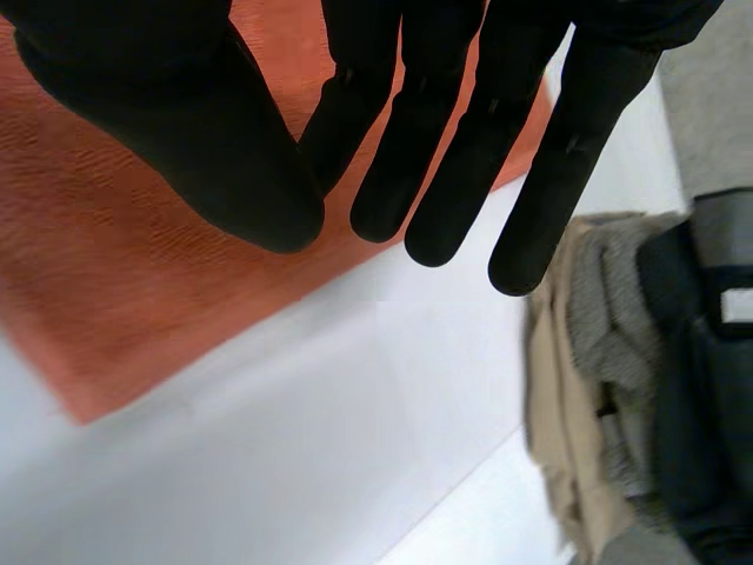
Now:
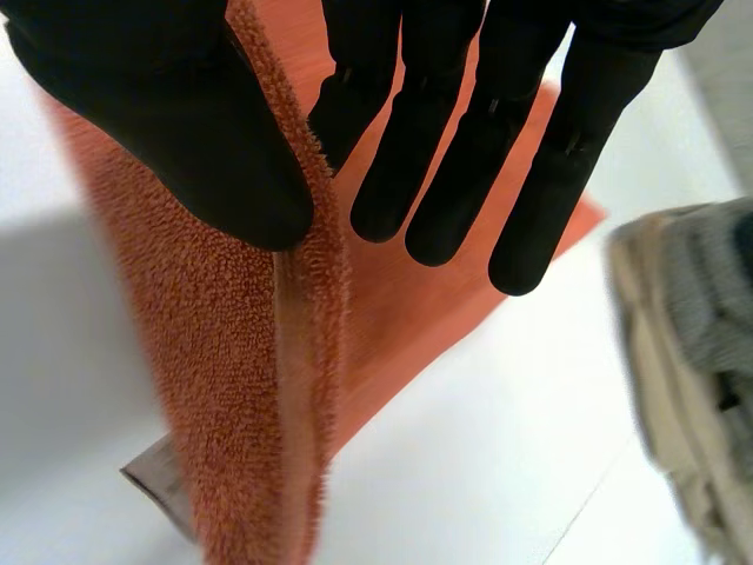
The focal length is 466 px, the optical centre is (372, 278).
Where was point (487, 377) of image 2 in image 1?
[367, 362]
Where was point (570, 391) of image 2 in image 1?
[456, 383]
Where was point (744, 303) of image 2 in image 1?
[635, 320]
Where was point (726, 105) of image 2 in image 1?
[688, 114]
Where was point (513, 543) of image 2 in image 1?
[365, 522]
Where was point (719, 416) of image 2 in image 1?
[595, 421]
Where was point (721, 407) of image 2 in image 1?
[599, 414]
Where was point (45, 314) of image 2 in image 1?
out of view
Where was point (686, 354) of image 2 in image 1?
[576, 361]
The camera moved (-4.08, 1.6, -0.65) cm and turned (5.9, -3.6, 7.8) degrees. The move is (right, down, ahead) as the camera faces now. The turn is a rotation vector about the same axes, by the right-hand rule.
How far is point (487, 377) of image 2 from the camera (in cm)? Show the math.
Match in image 1: (367, 362)
Lens distortion: small
With the camera's turn undone = (367, 362) rotated by (-5.9, 3.6, -7.8) degrees = (412, 411)
Parallax in x = 412 − 487 = -75 px
Pixels from centre = 412 − 372 = 40 px
Depth = (focal length × move right − pixels from centre × move ahead) ÷ parallax = (466 × (-4.08) − 40 × (-0.65)) ÷ (-75) = (-1901.28 − (-26)) ÷ (-75) = -1875.28 ÷ (-75) = 25.0 cm
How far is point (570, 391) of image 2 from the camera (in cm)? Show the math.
Match in image 1: (456, 383)
Lens distortion: small
With the camera's turn undone = (456, 383) rotated by (-5.9, 3.6, -7.8) degrees = (507, 421)
Parallax in x = 507 − 570 = -63 px
Pixels from centre = 507 − 372 = 135 px
Depth = (focal length × move right − pixels from centre × move ahead) ÷ parallax = (466 × (-4.08) − 135 × (-0.65)) ÷ (-63) = (-1901.28 − (-87.75)) ÷ (-63) = -1813.53 ÷ (-63) = 28.8 cm
